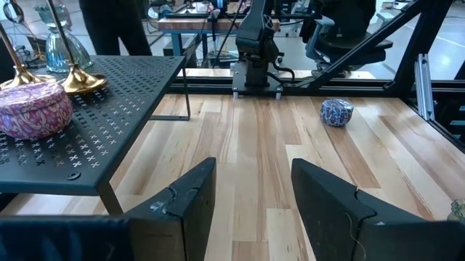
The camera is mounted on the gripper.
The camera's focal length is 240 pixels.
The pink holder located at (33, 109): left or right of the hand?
Left, judging by the image.
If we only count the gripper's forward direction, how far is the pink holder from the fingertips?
10.8 cm in the pointing direction.
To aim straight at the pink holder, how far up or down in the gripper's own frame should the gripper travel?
Estimate: 0.4 cm up.
